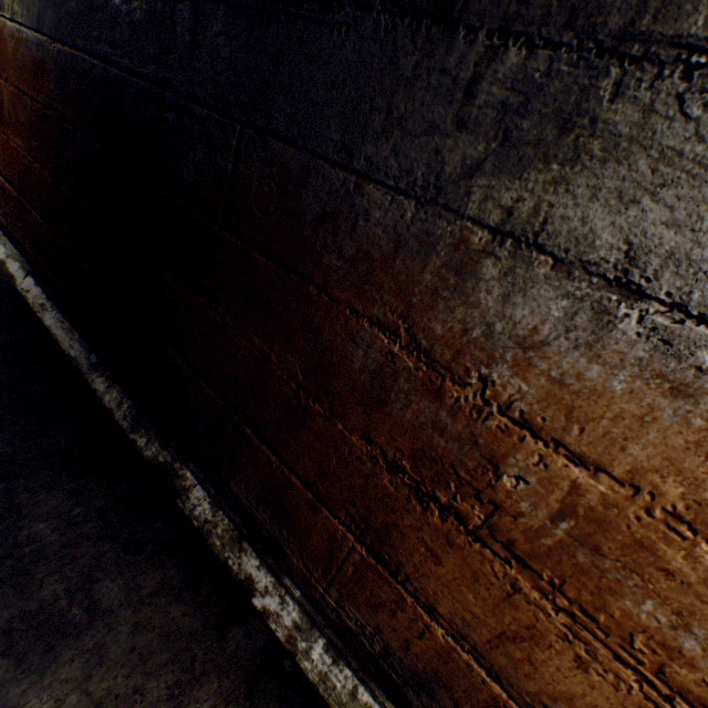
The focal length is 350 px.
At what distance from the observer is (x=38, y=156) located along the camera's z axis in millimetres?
2156

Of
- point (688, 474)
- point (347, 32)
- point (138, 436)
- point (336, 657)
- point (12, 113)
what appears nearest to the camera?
point (688, 474)

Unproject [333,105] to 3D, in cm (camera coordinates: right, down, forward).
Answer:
(-5, -66, 94)

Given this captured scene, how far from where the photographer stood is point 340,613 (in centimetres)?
126

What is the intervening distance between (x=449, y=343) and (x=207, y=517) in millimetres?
1365

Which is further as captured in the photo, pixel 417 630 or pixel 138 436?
pixel 138 436

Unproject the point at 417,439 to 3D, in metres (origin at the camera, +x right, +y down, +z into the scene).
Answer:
(0.17, 0.23, 0.96)

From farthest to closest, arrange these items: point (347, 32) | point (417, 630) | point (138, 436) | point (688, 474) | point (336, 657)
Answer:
point (138, 436)
point (336, 657)
point (417, 630)
point (347, 32)
point (688, 474)

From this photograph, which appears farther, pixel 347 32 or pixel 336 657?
pixel 336 657

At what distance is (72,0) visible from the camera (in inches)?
63.9

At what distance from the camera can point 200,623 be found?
1.32 m

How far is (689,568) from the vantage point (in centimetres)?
67

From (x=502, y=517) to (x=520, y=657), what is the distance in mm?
377

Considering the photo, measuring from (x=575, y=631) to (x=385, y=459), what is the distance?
573mm

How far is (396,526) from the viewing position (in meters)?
1.05

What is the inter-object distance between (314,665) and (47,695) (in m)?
0.81

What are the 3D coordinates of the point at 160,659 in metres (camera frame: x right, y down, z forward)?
(-0.65, 1.03, 1.19)

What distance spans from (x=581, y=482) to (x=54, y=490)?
1.95 m

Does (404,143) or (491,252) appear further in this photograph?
(404,143)

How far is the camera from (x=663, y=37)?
576mm

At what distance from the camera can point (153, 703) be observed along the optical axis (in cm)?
110

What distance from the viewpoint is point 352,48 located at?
88 centimetres

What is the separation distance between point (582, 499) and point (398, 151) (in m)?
0.89
